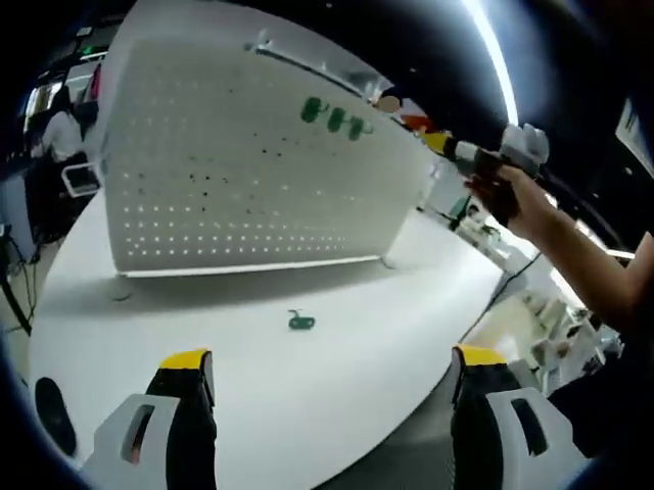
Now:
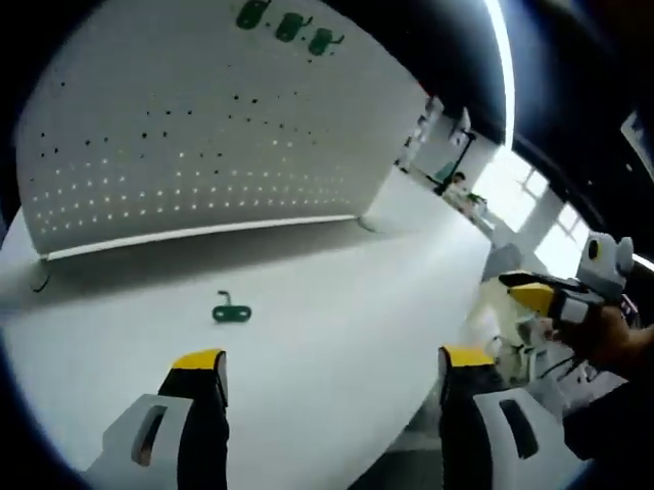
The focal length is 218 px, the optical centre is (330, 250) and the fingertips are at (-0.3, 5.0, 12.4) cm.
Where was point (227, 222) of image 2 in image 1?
[279, 261]
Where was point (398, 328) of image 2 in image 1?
[418, 339]
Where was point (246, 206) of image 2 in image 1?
[295, 250]
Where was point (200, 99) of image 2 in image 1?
[268, 169]
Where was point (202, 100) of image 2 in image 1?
[269, 170]
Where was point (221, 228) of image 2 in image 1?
[275, 265]
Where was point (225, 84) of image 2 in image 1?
[285, 159]
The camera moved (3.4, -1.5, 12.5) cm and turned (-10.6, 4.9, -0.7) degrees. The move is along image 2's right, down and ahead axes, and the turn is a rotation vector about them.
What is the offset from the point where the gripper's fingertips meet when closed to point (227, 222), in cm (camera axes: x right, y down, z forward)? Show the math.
Same point in image 1: (279, 261)
Lens distortion: too large to triangulate
Estimated depth ≈ 31.5 cm
Right of the camera ≈ -16.3 cm
Down from the camera ≈ -4.4 cm
Offset = (right, down, depth) - fingertips = (-16.3, -4.4, 31.5) - (-0.3, 5.0, 12.4) = (-16.0, -9.4, 19.1) cm
Is that point where the fingertips would close? no
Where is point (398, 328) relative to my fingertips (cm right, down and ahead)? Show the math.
Same point in image 1: (418, 339)
Lens distortion: too large to triangulate
Estimated depth ≈ 31.2 cm
Right of the camera ≈ 10.5 cm
Down from the camera ≈ 12.2 cm
Offset = (right, down, depth) - fingertips = (10.5, 12.2, 31.2) - (-0.3, 5.0, 12.4) = (10.8, 7.2, 18.8) cm
Is that point where the fingertips would close? no
